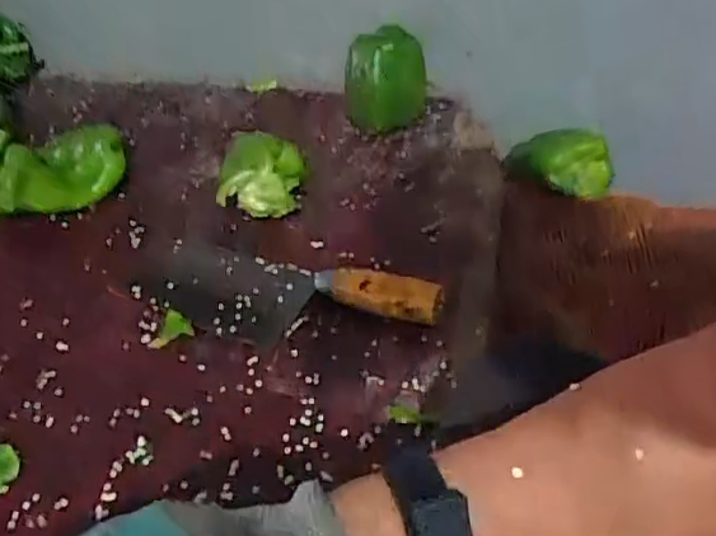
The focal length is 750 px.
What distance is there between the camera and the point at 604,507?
0.972 feet

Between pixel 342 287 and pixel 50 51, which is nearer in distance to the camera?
pixel 342 287

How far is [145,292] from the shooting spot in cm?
59.3

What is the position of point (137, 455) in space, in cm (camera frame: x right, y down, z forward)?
(-14.3, 12.1, 48.8)

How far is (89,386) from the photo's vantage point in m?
0.533

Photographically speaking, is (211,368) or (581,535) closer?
(581,535)

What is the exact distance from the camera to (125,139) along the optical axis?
68.8 cm

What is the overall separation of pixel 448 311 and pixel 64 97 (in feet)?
1.633

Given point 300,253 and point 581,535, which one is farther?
point 300,253

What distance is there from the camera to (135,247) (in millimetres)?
645

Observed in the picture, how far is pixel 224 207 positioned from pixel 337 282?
5.38 inches

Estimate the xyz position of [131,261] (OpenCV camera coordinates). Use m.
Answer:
(-0.188, -0.006, 0.619)

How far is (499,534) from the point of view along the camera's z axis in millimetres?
291

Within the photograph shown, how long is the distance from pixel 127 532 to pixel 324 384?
10.32 inches

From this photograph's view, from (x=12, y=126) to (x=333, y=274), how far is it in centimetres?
42.7

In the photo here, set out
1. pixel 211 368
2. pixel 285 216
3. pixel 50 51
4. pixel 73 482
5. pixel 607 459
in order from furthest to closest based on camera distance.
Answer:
pixel 50 51, pixel 285 216, pixel 211 368, pixel 73 482, pixel 607 459

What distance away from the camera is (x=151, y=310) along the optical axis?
1.891 ft

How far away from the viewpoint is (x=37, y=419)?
51.5cm

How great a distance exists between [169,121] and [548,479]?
574 millimetres

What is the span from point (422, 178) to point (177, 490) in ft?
1.182

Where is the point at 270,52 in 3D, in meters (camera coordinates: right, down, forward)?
(-0.096, -0.236, 0.817)

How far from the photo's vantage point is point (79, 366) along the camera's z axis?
1.795ft

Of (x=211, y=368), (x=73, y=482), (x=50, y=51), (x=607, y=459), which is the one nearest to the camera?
(x=607, y=459)
